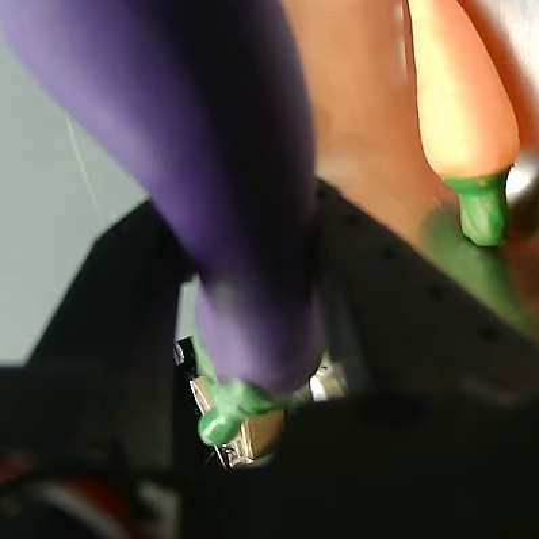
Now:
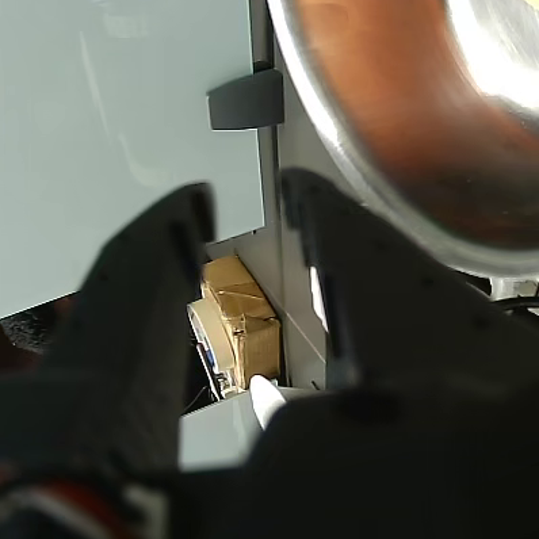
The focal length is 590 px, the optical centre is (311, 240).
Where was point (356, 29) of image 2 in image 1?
[340, 129]
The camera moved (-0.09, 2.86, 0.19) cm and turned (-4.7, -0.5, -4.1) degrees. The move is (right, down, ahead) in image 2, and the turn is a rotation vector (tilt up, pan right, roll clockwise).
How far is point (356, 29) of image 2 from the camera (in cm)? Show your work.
Same point in image 1: (340, 129)
Lens distortion: too large to triangulate
Depth ≈ 27.0 cm
